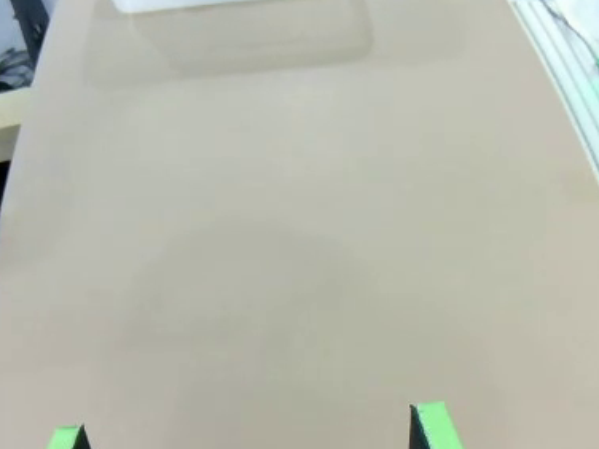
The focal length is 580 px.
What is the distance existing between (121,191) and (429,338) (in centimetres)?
31.0

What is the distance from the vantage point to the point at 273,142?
56.1 centimetres

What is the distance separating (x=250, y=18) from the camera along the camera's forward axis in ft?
2.188

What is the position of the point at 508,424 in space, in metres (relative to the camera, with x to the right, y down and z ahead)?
(0.165, 0.150, 0.409)

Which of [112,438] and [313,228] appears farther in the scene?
[313,228]

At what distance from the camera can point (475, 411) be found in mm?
416

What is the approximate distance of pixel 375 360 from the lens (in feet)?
1.444

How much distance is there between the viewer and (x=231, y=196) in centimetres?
52.7

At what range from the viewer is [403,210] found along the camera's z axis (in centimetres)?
51.5

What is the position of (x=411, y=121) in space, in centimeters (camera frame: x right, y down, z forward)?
(11.4, -10.4, 57.2)

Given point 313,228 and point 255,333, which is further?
point 313,228

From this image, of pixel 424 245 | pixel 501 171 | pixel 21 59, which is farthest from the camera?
pixel 21 59

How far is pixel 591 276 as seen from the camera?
476 millimetres

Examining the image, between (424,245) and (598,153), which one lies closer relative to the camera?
(424,245)

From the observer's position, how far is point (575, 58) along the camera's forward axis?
32.49 inches

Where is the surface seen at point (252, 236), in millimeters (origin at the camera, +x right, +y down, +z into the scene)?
(-41, 10, 504)

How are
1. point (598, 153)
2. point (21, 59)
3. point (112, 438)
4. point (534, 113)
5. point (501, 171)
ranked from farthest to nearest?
1. point (21, 59)
2. point (598, 153)
3. point (534, 113)
4. point (501, 171)
5. point (112, 438)

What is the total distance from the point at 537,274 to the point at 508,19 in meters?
0.354

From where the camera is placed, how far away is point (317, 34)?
0.648m

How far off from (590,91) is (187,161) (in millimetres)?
614

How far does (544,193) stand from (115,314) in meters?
0.408

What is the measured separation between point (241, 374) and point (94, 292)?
0.494ft

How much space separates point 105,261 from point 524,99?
0.461m
